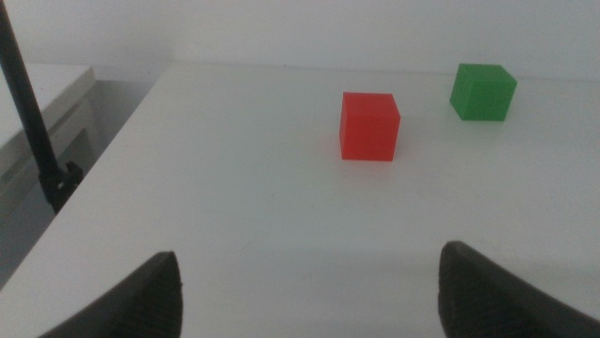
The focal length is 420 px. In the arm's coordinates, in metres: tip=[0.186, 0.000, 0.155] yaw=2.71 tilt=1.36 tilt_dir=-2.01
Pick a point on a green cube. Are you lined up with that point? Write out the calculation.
Green cube: at (482, 92)
Where the gripper would land, going straight down: below the image
Error right in the image: about 0.209 m
Error up in the image: about 0.364 m
Image right, in the arm's axes = (cos(yaw), sin(yaw)) = (cos(2.71), sin(2.71)) = (-0.908, 0.418)
Image up, in the arm's axes = (-sin(yaw), cos(yaw)) = (-0.418, -0.908)
Move = error right * image right + error up * image up = 0.209 * (-0.908, 0.418) + 0.364 * (-0.418, -0.908) = (-0.342, -0.243) m
Target = tip + move = (0.186, 0.000) + (-0.342, -0.243) = (-0.156, -0.243) m
Length of the move = sqrt((-0.342)^2 + (-0.243)^2) = 0.420 m
Lined up (within 0.02 m)? 0.420 >= 0.02, so no
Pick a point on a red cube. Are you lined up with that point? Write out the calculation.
Red cube: at (369, 127)
Where the gripper would land, going straight down: below the image
Error right in the image: about 0.067 m
Error up in the image: about 0.274 m
Image right, in the arm's axes = (cos(yaw), sin(yaw)) = (cos(2.71), sin(2.71)) = (-0.908, 0.418)
Image up, in the arm's axes = (-sin(yaw), cos(yaw)) = (-0.418, -0.908)
Move = error right * image right + error up * image up = 0.067 * (-0.908, 0.418) + 0.274 * (-0.418, -0.908) = (-0.175, -0.221) m
Target = tip + move = (0.186, 0.000) + (-0.175, -0.221) = (0.011, -0.221) m
Length of the move = sqrt((-0.175)^2 + (-0.221)^2) = 0.282 m
Lined up (within 0.02 m)? 0.282 >= 0.02, so no
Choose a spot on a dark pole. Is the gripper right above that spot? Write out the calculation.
Dark pole: at (28, 117)
Where the gripper would land, going straight down: below the image
Error right in the image: about -0.276 m
Error up in the image: about 0.315 m
Image right, in the arm's axes = (cos(yaw), sin(yaw)) = (cos(2.71), sin(2.71)) = (-0.908, 0.418)
Image up, in the arm's axes = (-sin(yaw), cos(yaw)) = (-0.418, -0.908)
Move = error right * image right + error up * image up = -0.276 * (-0.908, 0.418) + 0.315 * (-0.418, -0.908) = (0.119, -0.401) m
Target = tip + move = (0.186, 0.000) + (0.119, -0.401) = (0.305, -0.401) m
Length of the move = sqrt(0.119^2 + (-0.401)^2) = 0.418 m
Lined up (within 0.02 m)? 0.418 >= 0.02, so no
